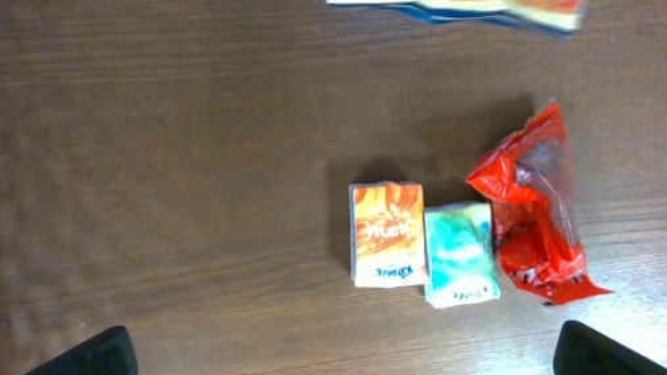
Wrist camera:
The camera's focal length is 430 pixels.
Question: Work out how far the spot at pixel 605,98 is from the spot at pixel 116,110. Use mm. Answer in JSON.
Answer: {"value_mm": 389}

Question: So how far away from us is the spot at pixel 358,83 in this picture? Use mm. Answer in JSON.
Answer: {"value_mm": 336}

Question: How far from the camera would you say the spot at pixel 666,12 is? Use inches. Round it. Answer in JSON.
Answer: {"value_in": 14}

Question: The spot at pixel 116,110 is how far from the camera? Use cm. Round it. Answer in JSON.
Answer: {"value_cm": 33}

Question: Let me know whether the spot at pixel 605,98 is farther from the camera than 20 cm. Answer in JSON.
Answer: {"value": true}

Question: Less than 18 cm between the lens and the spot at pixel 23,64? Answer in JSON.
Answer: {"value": false}

